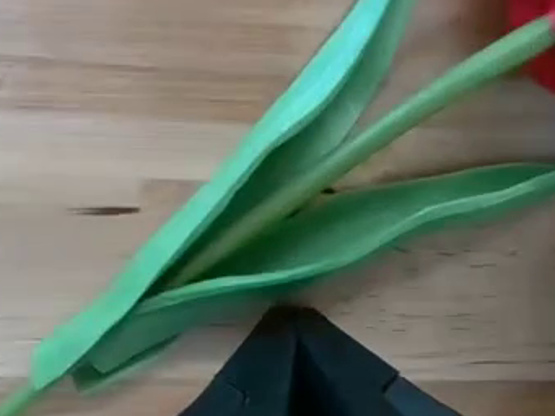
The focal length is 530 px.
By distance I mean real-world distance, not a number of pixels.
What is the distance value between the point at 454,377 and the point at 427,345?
0.036ft

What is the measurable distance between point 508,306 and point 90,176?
85 millimetres

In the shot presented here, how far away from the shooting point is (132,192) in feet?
0.300

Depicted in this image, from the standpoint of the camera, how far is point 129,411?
0.107m

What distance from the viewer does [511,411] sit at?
118 millimetres

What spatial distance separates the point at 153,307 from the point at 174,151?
0.028m

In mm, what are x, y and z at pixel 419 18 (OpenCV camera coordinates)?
(23, -30, 88)

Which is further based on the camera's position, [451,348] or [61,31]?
[451,348]

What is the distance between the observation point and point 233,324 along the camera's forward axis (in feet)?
0.340

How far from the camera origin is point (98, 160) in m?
0.089

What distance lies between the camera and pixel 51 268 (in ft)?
0.310

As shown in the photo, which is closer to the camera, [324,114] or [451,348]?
[324,114]

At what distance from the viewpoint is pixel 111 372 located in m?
0.100

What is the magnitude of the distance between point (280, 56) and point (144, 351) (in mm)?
60

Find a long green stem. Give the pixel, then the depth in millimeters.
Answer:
(368, 134), 88 millimeters

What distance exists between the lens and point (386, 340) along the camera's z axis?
109 mm

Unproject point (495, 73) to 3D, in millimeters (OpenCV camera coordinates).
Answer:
(32, -20, 82)
